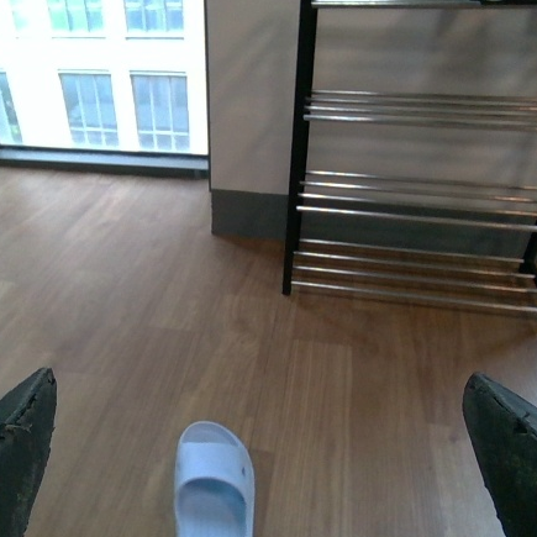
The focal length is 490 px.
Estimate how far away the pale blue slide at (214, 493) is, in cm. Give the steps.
True span ≈ 9.9 cm
Opposite edges: (174, 493), (253, 493)
Apparent span = 253 − 174 = 79 px
Depth = focal length × true span / apparent span = 490 × 9.9 / 79 = 61.4 cm
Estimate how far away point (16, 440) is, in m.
0.08
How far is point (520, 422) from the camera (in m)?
0.08
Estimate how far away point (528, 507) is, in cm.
8.0
